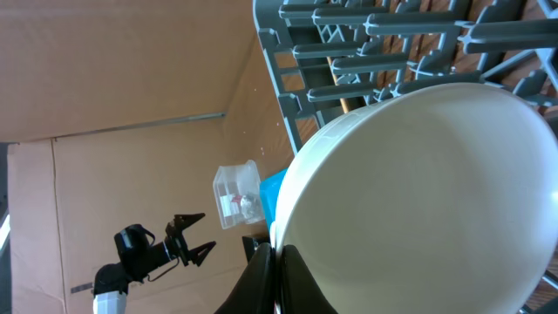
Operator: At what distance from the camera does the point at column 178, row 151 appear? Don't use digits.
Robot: one hundred twenty-four centimetres
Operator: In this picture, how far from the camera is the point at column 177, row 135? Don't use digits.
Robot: one hundred twenty-five centimetres
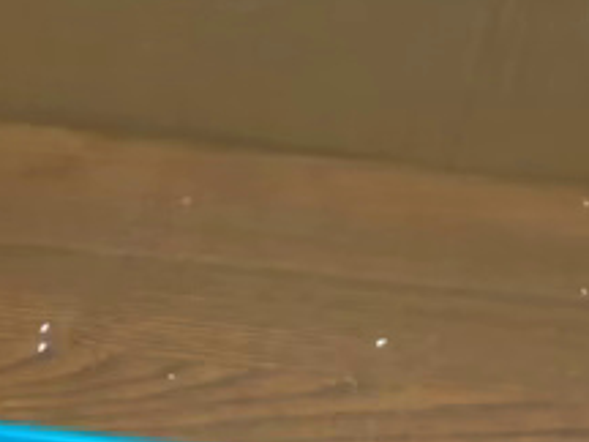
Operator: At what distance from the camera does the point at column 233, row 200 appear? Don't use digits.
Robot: fifty-five centimetres
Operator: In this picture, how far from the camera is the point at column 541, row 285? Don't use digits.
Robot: fifty-two centimetres
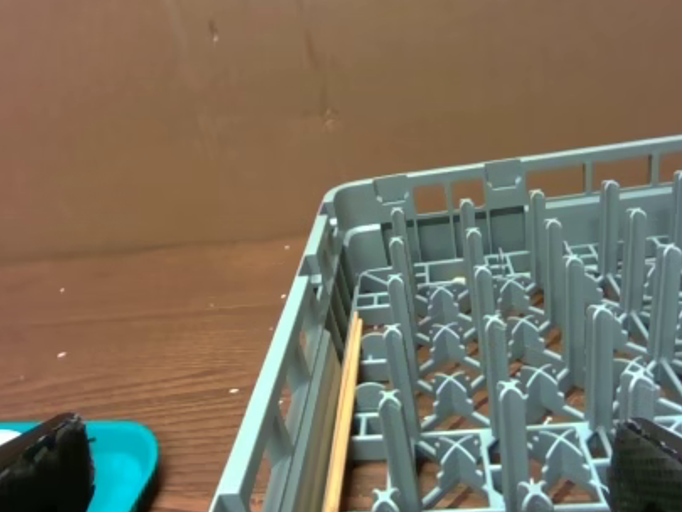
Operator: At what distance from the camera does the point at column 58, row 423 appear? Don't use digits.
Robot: nine centimetres
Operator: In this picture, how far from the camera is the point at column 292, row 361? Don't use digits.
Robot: thirty centimetres
